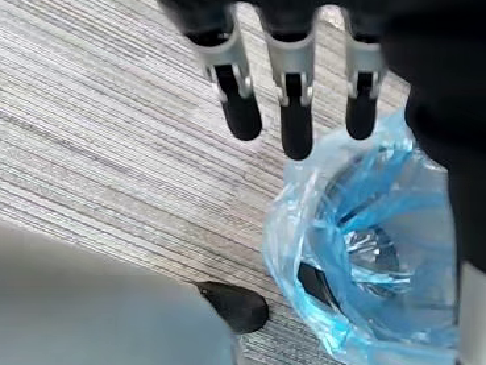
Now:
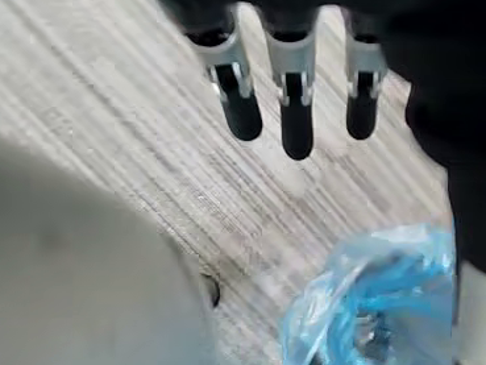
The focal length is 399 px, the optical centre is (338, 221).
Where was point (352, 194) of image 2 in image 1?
hidden
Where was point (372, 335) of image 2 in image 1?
[377, 251]
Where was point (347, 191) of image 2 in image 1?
hidden
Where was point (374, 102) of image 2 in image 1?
on the gripper
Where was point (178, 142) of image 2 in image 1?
[116, 142]
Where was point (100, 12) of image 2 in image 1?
out of view
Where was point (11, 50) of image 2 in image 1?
out of view
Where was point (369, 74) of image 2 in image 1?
on the gripper
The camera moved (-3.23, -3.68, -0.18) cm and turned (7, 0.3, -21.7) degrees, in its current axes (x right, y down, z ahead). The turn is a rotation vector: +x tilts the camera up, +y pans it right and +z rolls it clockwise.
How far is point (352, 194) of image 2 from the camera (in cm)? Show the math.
In image 1: hidden, so can't triangulate
Depth by eye ~ 66.7 cm
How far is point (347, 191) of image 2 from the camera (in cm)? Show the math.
In image 1: hidden, so can't triangulate
Depth by eye ~ 66.5 cm
